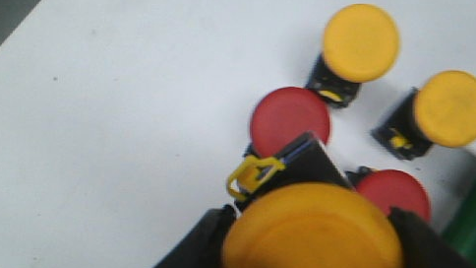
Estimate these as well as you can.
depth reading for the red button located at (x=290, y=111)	9 inches.
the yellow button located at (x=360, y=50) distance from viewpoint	9 inches.
